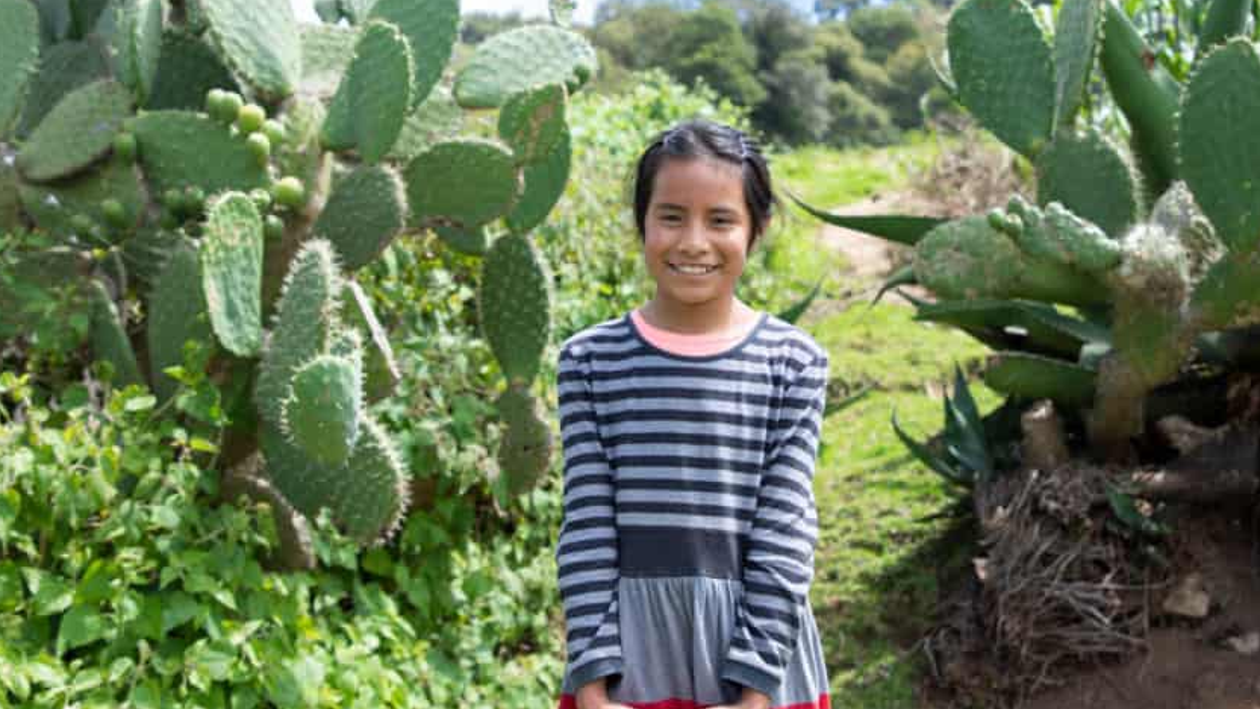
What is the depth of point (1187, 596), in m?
3.180
